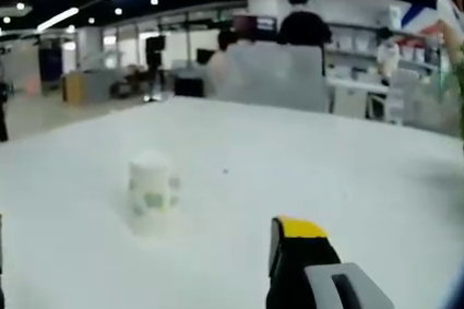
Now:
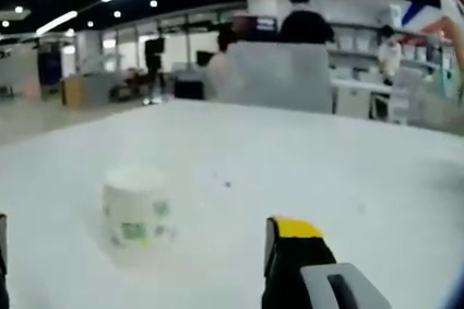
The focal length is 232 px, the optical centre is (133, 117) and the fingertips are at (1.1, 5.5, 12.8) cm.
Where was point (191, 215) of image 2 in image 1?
[194, 208]
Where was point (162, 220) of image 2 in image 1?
[167, 212]
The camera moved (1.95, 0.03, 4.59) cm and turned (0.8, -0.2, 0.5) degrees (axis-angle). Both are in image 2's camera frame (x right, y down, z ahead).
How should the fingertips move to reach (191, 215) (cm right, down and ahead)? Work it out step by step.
Match in image 1: (194, 208)
Lens distortion: too large to triangulate
Depth ≈ 24.0 cm
Right of the camera ≈ 6.6 cm
Down from the camera ≈ 11.2 cm
From the fingertips = (right, down, depth) − fingertips = (6.6, 11.2, 24.0) − (1.1, 5.5, 12.8) = (5.5, 5.7, 11.2) cm
Between the fingers? no
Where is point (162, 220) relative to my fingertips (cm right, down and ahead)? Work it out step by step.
Match in image 1: (167, 212)
Lens distortion: small
With the camera's turn undone = (167, 212) rotated by (-0.8, 0.2, -0.5) degrees = (169, 216)
Parallax in x = 169 − 162 = 7 px, too small to triangulate
Depth ≈ 16.6 cm
Right of the camera ≈ 2.2 cm
Down from the camera ≈ 8.0 cm
From the fingertips = (right, down, depth) − fingertips = (2.2, 8.0, 16.6) − (1.1, 5.5, 12.8) = (1.1, 2.5, 3.8) cm
Between the fingers? no
